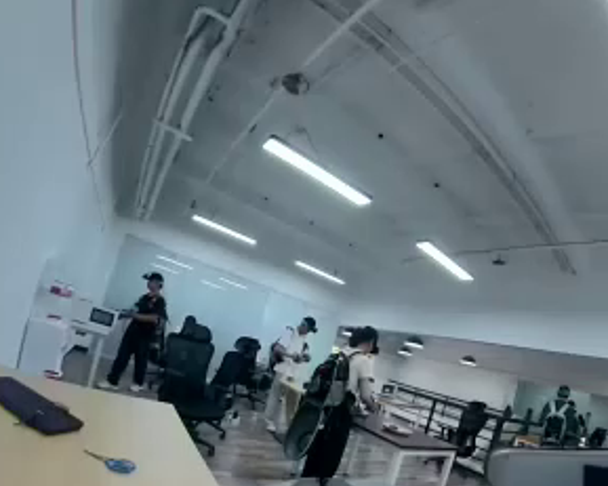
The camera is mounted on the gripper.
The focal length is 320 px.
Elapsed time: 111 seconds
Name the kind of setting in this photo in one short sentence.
It is an indoor office or workshop space.
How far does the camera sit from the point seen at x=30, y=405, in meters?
The depth is 0.70 metres.
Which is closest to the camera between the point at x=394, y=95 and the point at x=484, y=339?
Looks like the point at x=394, y=95.
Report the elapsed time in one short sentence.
The elapsed time is 111 seconds.
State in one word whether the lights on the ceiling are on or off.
On
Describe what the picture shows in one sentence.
Several people wearing caps stand among tables and black office chairs in a large room with long ceiling lights, with a light wooden table holding a dark object and a blue-handled tool in the foreground.
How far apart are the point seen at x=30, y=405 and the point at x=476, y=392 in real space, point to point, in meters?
Roughly 5.75 metres.
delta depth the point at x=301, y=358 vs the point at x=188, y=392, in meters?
1.38 metres more distance.
